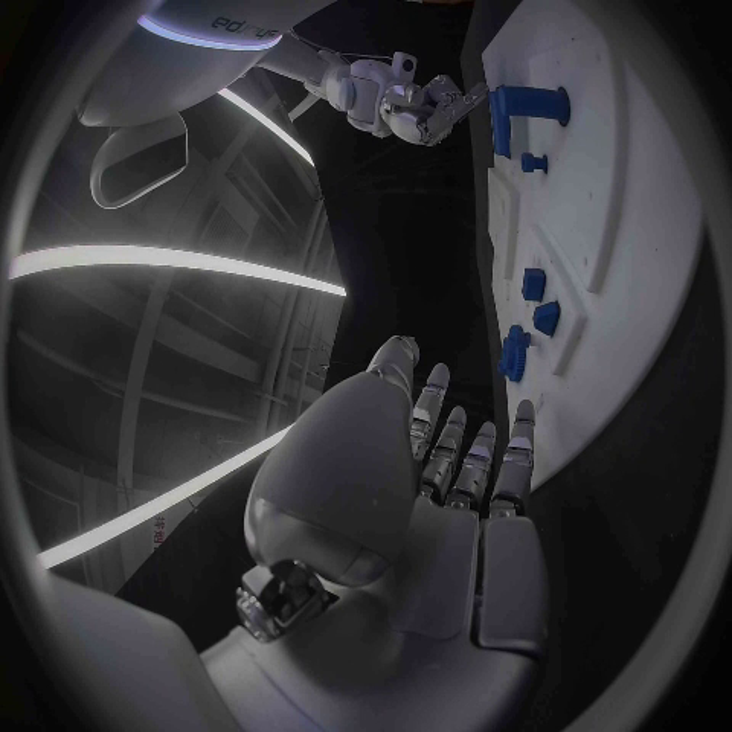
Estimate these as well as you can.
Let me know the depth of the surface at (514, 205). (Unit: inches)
7.2 in
